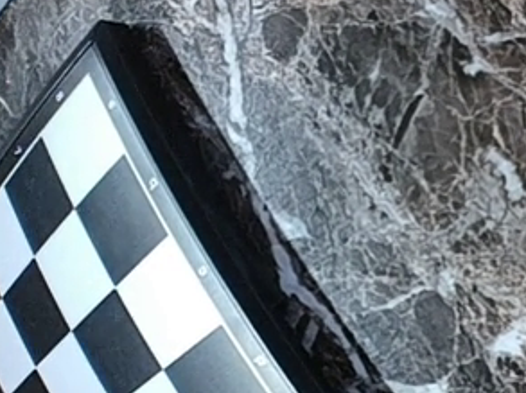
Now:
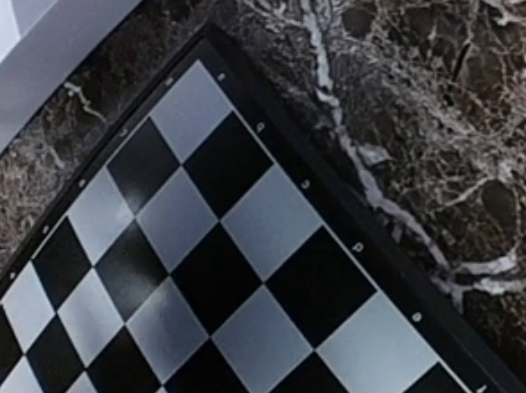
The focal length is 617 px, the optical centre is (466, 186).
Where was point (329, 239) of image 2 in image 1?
[229, 342]
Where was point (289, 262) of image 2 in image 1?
[189, 355]
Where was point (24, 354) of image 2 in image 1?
out of view
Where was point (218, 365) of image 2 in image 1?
out of view
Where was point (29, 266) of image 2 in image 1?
out of view
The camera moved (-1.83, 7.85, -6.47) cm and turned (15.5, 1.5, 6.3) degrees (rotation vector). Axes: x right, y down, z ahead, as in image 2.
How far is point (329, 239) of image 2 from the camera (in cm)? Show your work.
In image 1: (229, 342)
Lens distortion: too large to triangulate
Depth by eye ≈ 21.3 cm
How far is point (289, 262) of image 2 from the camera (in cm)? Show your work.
In image 1: (189, 355)
Lens distortion: too large to triangulate
Depth by eye ≈ 21.4 cm
